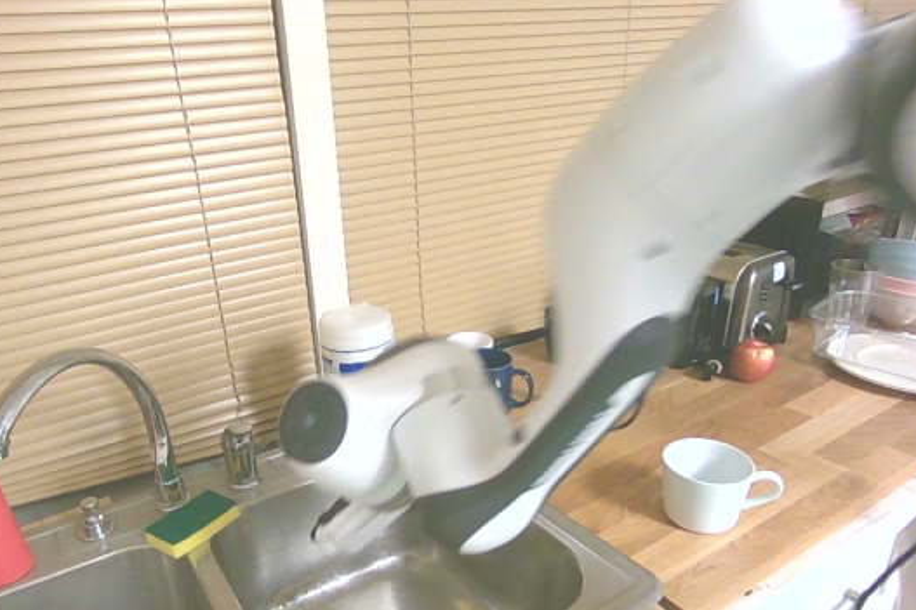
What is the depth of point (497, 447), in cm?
51.7
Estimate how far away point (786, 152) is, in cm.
36.1
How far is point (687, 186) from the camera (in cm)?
38.1
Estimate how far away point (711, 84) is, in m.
0.362
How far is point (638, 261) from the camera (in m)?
0.405
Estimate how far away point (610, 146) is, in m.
0.400
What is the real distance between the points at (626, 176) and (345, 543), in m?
0.462
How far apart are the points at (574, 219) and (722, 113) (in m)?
0.096
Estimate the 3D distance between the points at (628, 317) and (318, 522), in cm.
38.3
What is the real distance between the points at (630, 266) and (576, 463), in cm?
15.7
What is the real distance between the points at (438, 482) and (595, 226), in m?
0.221
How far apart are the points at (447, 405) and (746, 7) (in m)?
0.315
